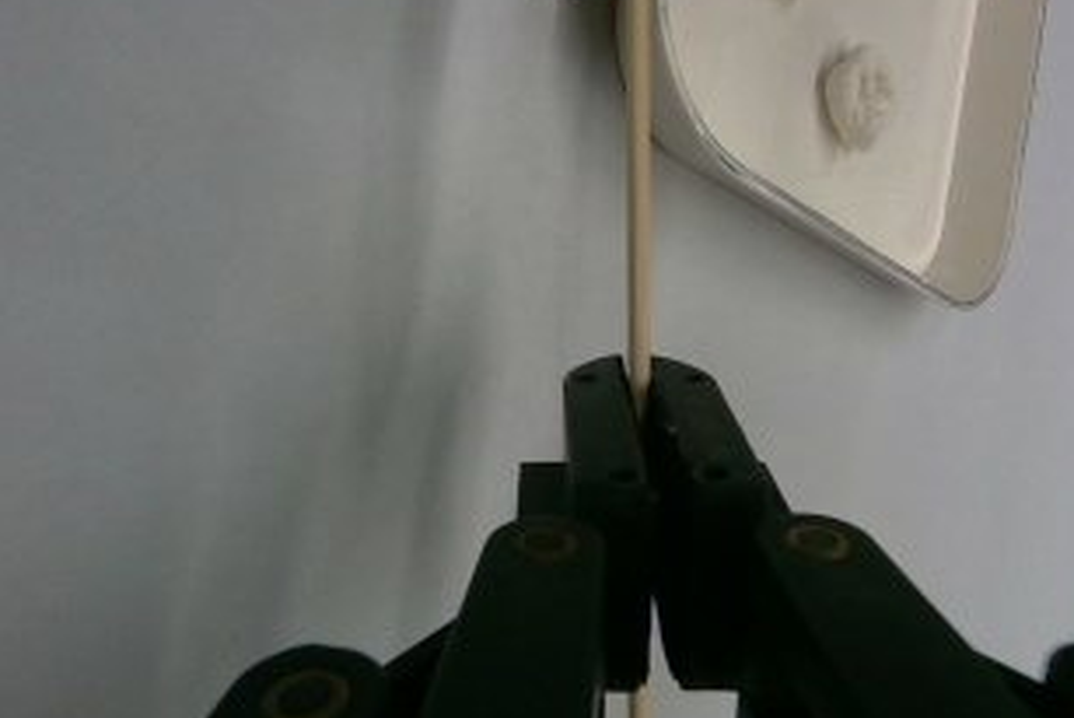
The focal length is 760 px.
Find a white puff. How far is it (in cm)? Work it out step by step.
Pixel: (858, 82)
Opposite edges: (844, 62), (880, 134)
Size in the image = √((880 - 844)² + (134 - 62)²) = 80 px
Actual size ≈ 1.9 cm
Depth = focal length × actual size / size in the image = 760 × 1.9 / 80 = 18.1 cm
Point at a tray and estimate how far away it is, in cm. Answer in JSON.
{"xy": [904, 204], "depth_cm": 21.0}
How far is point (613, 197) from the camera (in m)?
0.145
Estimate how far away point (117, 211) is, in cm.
9.2
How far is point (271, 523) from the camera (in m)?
0.106
